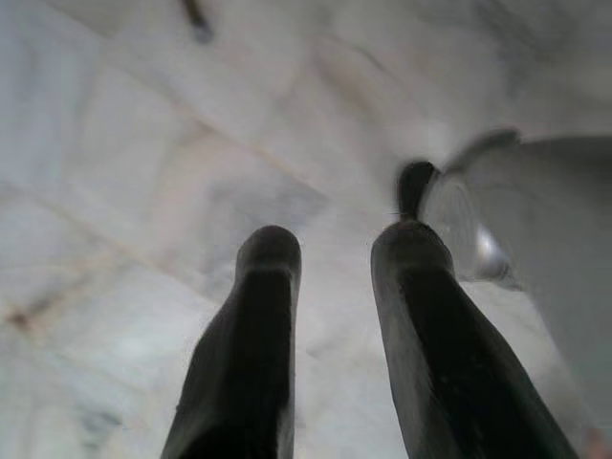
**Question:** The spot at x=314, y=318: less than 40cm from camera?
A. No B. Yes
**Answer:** A

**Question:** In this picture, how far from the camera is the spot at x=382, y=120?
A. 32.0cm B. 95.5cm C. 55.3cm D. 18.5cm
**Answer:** C

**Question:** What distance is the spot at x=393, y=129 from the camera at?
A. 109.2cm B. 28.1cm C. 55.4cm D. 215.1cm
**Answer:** C

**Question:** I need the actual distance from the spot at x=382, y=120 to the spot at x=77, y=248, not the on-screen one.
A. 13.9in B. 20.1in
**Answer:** B

